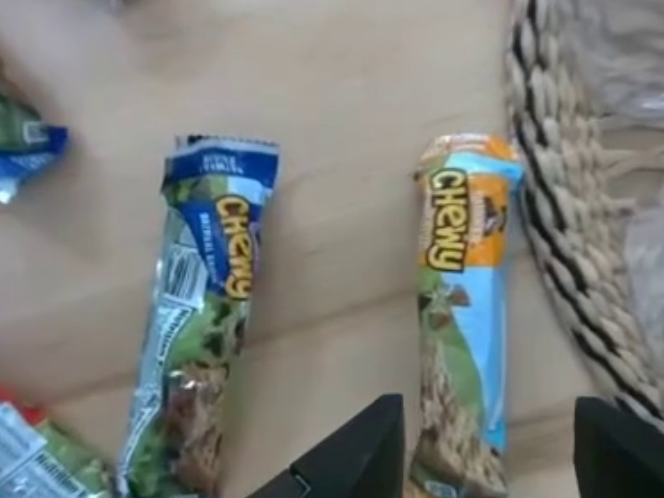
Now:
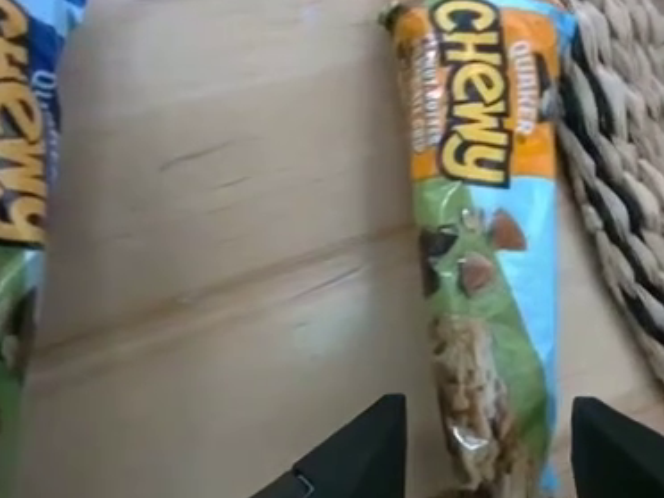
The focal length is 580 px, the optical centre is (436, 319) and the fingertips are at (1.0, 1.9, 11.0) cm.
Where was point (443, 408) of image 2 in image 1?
[421, 384]
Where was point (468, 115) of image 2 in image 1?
[444, 233]
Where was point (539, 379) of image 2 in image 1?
[476, 375]
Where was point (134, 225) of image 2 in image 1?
[291, 284]
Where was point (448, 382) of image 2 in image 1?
[423, 371]
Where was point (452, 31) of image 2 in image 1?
[439, 188]
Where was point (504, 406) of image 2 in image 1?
[448, 387]
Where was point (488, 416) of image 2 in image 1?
[438, 391]
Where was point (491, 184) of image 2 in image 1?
[453, 271]
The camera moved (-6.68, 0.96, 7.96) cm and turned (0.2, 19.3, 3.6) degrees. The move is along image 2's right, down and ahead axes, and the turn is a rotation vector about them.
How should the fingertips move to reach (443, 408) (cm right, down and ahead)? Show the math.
Same point in image 1: (421, 384)
Lens distortion: small
Corrected for the turn = (421, 384) rotated by (-0.2, -19.3, -3.6) degrees = (221, 398)
Parallax in x = 221 - 443 = -222 px
Pixels from centre = 221 - 436 = -215 px
Depth = (focal length × move right - pixels from centre × move ahead) / parallax = (580 × (-6.68) - (-215) × 7.96) / (-222) = (-3874.4 - (-1711.4)) / (-222) = -2163 / (-222) = 9.7 cm
Right of the camera = (x - centre x) × depth / focal length = (443 - 436) × 9.7 / 580 = 0.1 cm
Down from the camera = (y - centre y) × depth / focal length = (408 - 319) × 9.7 / 580 = 1.5 cm
Offset = (right, down, depth) - fingertips = (0.1, 1.5, 9.7) - (1.0, 1.9, 11.0) = (-0.9, -0.4, -1.3) cm
Between the fingers? yes
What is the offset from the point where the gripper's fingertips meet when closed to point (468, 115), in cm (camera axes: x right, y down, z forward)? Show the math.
Same point in image 1: (444, 233)
Lens distortion: small
Corrected for the turn = (444, 233) rotated by (-0.2, -19.3, -3.6) degrees = (236, 236)
Parallax in x = 236 - 468 = -232 px
Pixels from centre = 236 - 436 = -200 px
Depth = (focal length × move right - pixels from centre × move ahead) / parallax = (580 × (-6.68) - (-200) × 7.96) / (-232) = (-3874.4 - (-1592)) / (-232) = -2282.4 / (-232) = 9.8 cm
Right of the camera = (x - centre x) × depth / focal length = (468 - 436) × 9.8 / 580 = 0.5 cm
Down from the camera = (y - centre y) × depth / focal length = (115 - 319) × 9.8 / 580 = -3.4 cm
Offset = (right, down, depth) - fingertips = (0.5, -3.4, 9.8) - (1.0, 1.9, 11.0) = (-0.5, -5.3, -1.2) cm
Between the fingers? no
